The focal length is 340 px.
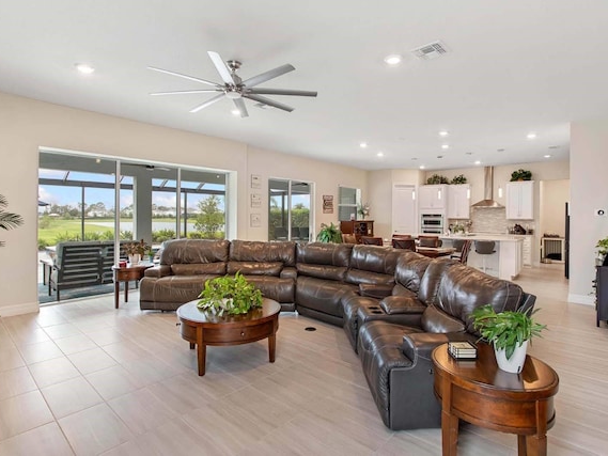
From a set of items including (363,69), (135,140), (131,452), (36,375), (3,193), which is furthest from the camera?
(135,140)

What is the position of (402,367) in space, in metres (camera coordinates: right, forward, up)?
(0.63, 2.15, -0.89)

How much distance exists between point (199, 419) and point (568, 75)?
200 inches

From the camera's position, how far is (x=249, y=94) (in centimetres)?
354

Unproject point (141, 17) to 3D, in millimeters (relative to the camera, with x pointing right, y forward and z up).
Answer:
(-1355, 2842, 1757)

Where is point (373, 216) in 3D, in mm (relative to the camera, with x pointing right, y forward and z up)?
(2419, 11724, 407)

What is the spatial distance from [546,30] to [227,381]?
412cm

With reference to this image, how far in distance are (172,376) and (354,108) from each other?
4.25 metres

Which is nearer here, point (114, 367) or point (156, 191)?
point (114, 367)

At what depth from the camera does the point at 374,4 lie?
2604mm

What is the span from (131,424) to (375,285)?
9.28ft

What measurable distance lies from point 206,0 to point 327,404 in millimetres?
3223

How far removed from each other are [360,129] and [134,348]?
5089 millimetres

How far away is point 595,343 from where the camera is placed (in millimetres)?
3848

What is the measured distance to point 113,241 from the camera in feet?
19.9

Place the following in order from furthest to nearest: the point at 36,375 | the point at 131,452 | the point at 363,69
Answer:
the point at 363,69 → the point at 36,375 → the point at 131,452

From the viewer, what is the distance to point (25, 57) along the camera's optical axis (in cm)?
361

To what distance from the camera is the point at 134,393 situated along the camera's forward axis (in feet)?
8.90

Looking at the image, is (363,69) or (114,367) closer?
(114,367)

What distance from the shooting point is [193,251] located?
5.62 m

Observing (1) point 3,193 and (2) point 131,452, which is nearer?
(2) point 131,452

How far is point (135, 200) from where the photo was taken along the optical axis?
6.32 m

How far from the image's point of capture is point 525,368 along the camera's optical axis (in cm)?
169
